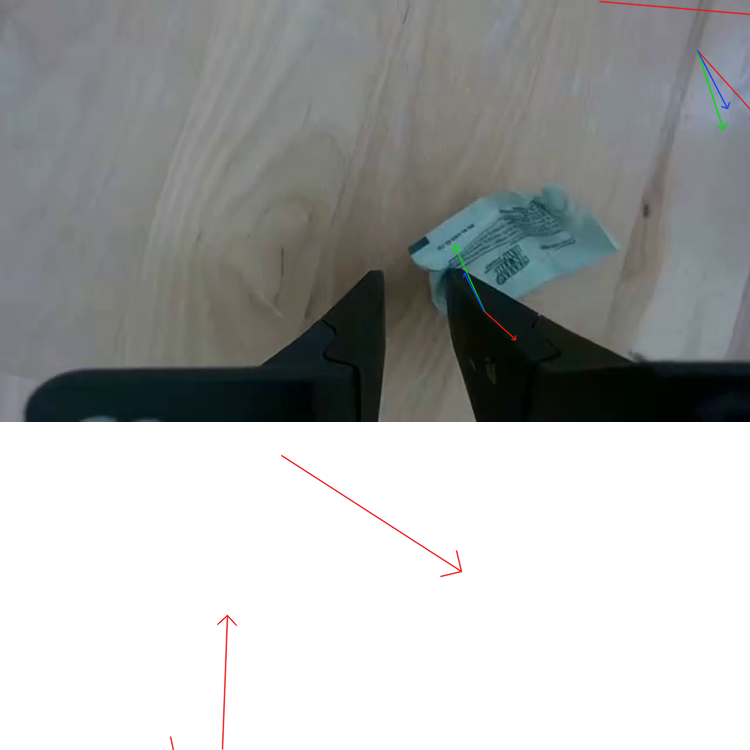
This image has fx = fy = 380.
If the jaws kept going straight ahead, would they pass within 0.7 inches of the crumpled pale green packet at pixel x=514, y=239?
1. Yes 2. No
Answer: 2.
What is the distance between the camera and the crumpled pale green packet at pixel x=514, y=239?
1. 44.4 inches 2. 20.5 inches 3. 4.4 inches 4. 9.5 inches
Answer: 3.
